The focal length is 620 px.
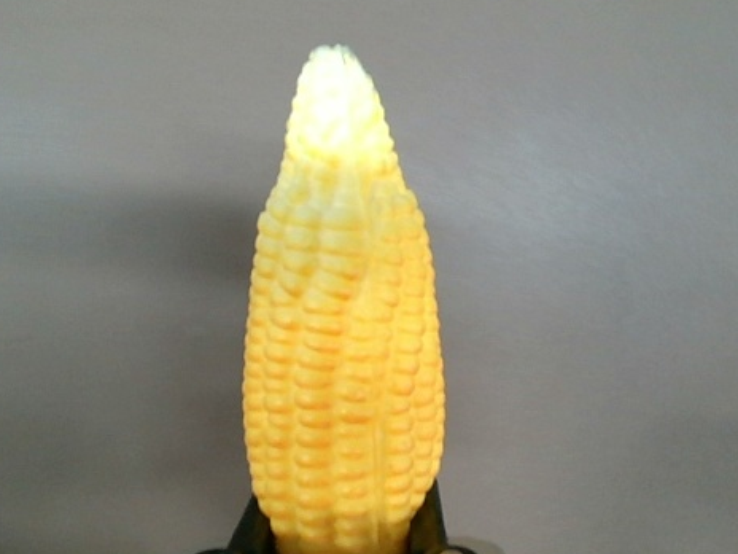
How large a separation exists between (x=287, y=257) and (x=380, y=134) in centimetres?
3.2

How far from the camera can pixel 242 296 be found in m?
0.28

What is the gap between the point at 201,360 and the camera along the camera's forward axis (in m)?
0.28

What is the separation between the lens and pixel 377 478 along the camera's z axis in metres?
0.13

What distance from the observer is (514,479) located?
0.926ft

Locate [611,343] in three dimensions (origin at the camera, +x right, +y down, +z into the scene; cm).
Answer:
(11.0, 3.0, 27.5)

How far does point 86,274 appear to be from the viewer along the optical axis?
0.914 ft

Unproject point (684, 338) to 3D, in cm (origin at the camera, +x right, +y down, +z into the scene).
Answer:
(14.3, 2.8, 27.4)

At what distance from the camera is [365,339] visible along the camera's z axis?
0.12 m

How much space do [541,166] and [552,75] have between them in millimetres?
39

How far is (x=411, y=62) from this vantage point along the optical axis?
10.36 inches

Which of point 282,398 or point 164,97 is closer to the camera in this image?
point 282,398

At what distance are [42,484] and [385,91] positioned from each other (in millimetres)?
240

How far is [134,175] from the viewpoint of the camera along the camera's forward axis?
0.27m

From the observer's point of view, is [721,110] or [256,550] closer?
[256,550]

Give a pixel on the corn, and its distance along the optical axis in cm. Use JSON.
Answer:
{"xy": [344, 362], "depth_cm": 12.3}

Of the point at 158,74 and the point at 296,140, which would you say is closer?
the point at 296,140

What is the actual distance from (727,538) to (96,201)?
330mm
